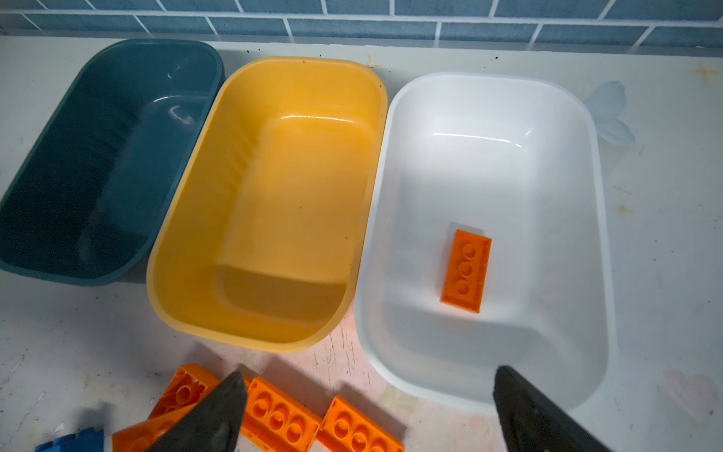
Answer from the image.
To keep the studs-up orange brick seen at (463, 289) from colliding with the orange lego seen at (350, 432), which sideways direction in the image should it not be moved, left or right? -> left
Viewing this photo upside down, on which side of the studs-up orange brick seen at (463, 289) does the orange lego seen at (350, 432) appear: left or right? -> right
